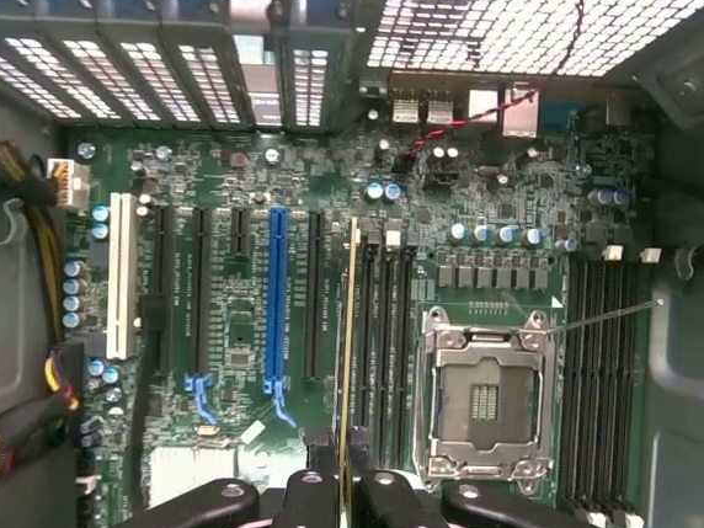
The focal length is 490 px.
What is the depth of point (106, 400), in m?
0.27
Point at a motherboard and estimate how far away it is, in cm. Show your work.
Location: (273, 288)
Endpoints: (68, 330), (612, 309)
Span in the image = sqrt((612 - 68)^2 + (330 - 309)^2) = 544 px
True span ≈ 29.9 cm
Distance = focal length * true span / span in the image = 490 * 29.9 / 544 = 26.9 cm
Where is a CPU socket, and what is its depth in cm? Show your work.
Location: (484, 393)
Endpoints: (480, 478), (487, 328)
Span in the image = sqrt((487 - 480)^2 + (478 - 328)^2) = 150 px
True span ≈ 8.3 cm
Distance = focal length * true span / span in the image = 490 * 8.3 / 150 = 27.1 cm
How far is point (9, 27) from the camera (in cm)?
15.9
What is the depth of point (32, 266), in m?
0.25
